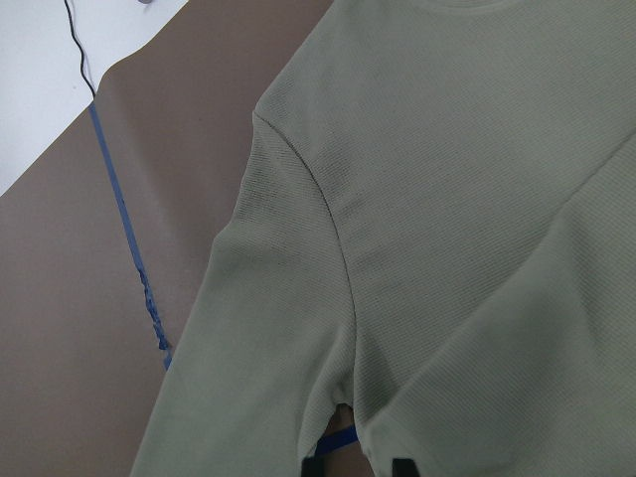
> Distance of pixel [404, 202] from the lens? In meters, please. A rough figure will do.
0.31m
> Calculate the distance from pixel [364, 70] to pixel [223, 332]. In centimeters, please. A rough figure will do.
23cm
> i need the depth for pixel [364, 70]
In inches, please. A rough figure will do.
13in
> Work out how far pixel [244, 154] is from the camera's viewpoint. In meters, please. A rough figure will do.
0.38m
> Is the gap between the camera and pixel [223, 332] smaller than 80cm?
yes
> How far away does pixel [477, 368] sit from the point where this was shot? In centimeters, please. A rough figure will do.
26cm
